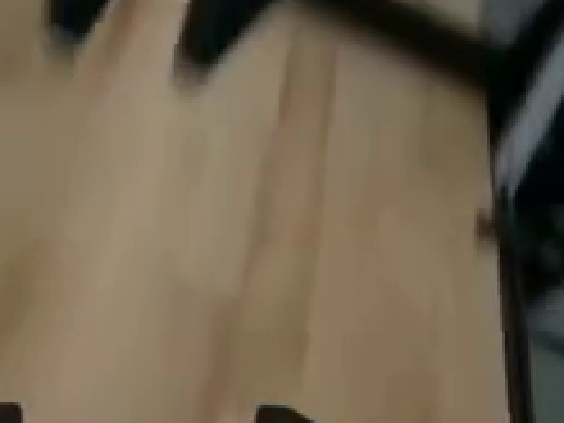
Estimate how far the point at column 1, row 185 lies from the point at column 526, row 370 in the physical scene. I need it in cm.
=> They're about 37.4 centimetres apart.
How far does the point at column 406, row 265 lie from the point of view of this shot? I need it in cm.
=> Somewhere near 62.4 centimetres.
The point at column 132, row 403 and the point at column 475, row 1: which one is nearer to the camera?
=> That's the point at column 132, row 403.
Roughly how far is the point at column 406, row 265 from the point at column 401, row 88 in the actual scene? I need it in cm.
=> Approximately 20.7 centimetres.
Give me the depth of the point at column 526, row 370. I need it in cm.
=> Approximately 60.9 centimetres.
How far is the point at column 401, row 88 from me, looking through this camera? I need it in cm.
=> It's roughly 77.4 centimetres from the lens.
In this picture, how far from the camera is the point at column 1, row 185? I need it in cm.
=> That's 48.0 centimetres.
